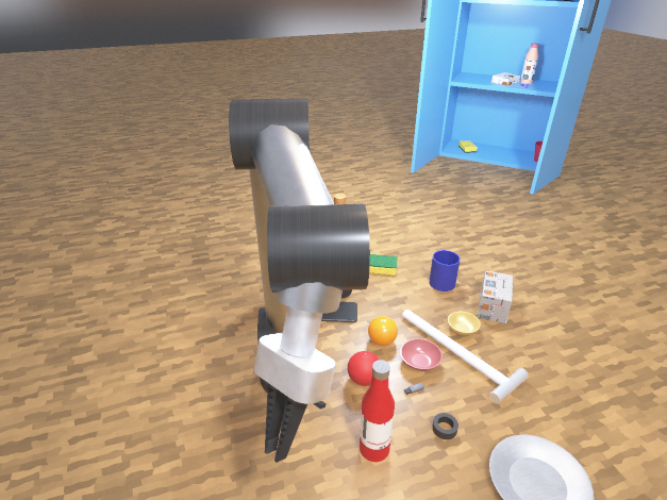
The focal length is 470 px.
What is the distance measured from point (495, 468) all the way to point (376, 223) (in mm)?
948

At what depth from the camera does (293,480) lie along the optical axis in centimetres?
87.2

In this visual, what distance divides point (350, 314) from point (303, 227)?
75.1cm

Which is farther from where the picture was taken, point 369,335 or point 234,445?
point 369,335

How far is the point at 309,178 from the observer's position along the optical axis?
60.4 centimetres

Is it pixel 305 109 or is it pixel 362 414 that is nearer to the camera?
pixel 305 109

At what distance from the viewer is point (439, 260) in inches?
54.11

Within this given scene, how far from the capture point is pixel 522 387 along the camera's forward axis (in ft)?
3.467

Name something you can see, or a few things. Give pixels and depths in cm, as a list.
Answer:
- plate (538, 475): 88.0 cm
- bowl (420, 354): 113.4 cm
- box (496, 297): 120.6 cm

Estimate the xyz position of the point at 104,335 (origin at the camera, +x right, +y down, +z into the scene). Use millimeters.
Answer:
(-582, 218, 1191)

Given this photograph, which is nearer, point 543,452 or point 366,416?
point 366,416

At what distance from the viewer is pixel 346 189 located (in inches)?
74.58

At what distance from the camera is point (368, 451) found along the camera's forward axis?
89.2cm

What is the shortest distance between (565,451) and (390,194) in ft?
3.799

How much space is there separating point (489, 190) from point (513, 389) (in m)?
1.041

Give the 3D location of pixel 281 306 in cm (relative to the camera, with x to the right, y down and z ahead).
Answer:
(-10.0, 10.9, 90.3)

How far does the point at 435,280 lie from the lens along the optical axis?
52.74 inches

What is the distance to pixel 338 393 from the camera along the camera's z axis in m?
1.042
